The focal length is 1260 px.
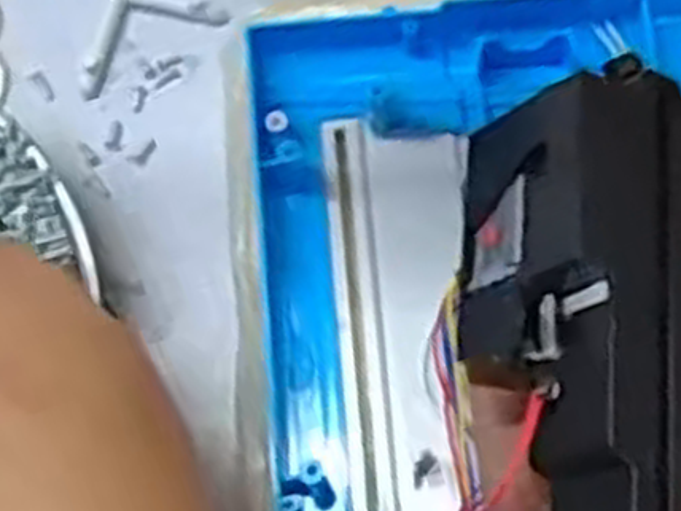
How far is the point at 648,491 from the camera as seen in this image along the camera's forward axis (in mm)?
212

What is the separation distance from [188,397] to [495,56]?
10.6 cm

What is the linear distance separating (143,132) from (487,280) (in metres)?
0.116

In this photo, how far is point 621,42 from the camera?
282 mm

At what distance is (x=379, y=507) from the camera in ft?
0.834

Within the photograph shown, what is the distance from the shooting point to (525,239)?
0.777 ft

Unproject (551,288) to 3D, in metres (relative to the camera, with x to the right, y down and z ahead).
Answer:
(0.040, 0.006, 0.232)

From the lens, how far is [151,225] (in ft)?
1.027

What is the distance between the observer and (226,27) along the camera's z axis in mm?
329

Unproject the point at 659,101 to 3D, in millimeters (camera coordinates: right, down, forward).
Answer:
(63, -30, 242)

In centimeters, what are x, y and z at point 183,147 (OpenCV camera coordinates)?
(-3.8, -2.7, 31.9)

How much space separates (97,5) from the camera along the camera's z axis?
0.331 metres

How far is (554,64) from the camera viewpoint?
0.284 m

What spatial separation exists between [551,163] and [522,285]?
2.4cm

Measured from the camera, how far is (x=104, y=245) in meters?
0.312
